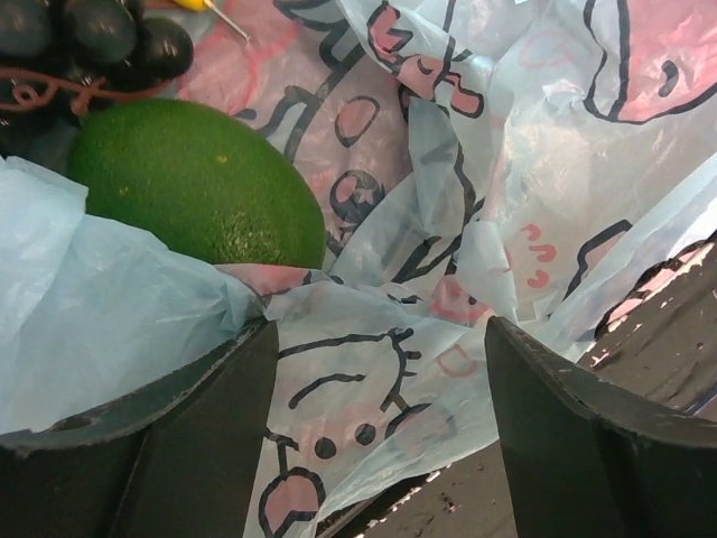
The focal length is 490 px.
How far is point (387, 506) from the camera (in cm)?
20.9
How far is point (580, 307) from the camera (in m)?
0.14
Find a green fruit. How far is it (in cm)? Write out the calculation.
Location: (186, 176)
Opposite edges: (82, 130), (325, 238)
Size in the image = sqrt((325 - 82)**2 + (238 - 130)**2) = 266 px
Physical size ~ 7.6 cm
Depth = focal length * physical size / size in the image = 490 * 7.6 / 266 = 14.0 cm
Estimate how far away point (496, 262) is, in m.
0.15
